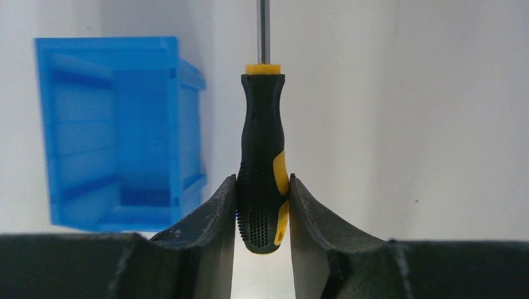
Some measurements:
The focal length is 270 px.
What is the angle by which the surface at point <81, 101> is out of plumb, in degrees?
Approximately 2 degrees

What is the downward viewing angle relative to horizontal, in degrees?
Approximately 82 degrees

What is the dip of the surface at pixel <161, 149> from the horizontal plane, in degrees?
Approximately 1 degree

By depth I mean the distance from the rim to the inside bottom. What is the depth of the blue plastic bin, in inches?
Approximately 4.4 in

